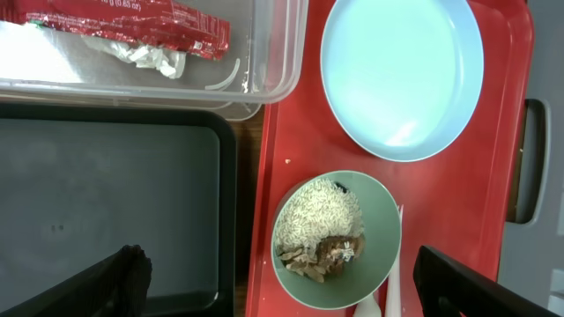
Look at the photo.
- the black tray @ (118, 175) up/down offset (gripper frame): down 39 millimeters
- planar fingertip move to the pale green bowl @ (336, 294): right 49 millimeters / down 149 millimeters
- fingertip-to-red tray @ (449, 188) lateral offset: right 191 millimeters
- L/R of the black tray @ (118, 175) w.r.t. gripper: left
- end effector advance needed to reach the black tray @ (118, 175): 127 millimeters
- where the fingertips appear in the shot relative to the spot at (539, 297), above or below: above
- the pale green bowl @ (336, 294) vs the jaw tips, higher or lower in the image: lower
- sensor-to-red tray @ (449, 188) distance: 324 millimeters
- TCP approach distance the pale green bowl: 105 millimeters
